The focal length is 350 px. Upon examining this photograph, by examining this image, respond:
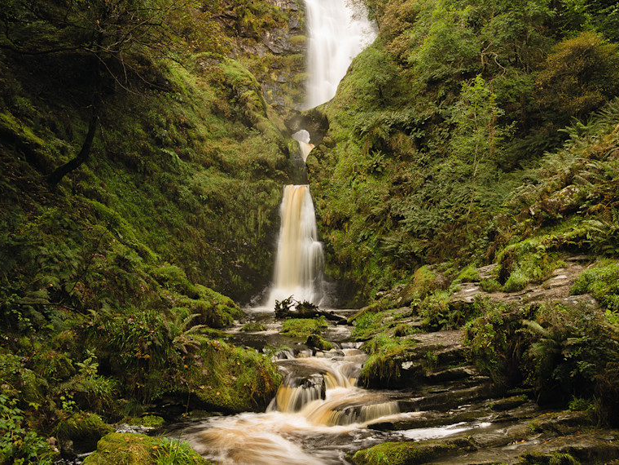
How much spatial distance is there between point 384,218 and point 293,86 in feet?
71.9

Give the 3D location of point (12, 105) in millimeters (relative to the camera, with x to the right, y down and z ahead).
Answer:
(-8034, -3425, 9144)

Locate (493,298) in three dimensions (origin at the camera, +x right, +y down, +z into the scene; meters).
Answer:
(3.60, 1.30, 6.96)

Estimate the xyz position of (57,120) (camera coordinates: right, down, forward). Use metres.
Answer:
(-8.02, -3.56, 10.80)

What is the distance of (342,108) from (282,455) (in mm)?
21069

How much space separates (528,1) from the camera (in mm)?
13472

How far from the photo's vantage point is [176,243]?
14.5 metres

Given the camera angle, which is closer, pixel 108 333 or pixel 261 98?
pixel 108 333

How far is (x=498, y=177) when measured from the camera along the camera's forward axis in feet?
40.3

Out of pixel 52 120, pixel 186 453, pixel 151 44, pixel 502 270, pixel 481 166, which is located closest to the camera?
pixel 186 453

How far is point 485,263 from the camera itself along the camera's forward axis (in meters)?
10.1

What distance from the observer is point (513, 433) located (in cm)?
403

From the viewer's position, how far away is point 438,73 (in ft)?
50.2

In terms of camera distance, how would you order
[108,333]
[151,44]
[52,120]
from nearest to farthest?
[108,333] < [151,44] < [52,120]

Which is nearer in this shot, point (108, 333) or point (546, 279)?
point (108, 333)

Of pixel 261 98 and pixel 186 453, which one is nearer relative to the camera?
pixel 186 453

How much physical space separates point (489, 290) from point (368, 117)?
12.5 meters

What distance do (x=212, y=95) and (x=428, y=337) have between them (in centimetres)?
1997

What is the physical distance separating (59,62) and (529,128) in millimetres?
16176

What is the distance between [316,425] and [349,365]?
6.47 feet

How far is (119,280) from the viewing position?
7.46 metres

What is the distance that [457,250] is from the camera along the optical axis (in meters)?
11.9

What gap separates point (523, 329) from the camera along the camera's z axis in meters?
5.06
